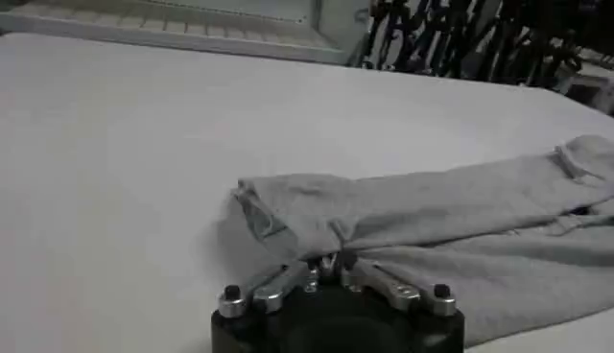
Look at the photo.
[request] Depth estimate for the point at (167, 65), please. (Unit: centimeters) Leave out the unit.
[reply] 43.7
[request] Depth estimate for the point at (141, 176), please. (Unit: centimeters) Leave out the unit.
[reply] 25.5
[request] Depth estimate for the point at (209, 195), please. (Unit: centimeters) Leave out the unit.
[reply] 25.1
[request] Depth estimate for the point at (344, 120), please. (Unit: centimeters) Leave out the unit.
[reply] 39.7
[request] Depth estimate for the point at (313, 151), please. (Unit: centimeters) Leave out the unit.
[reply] 32.7
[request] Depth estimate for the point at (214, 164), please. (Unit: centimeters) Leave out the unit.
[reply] 28.2
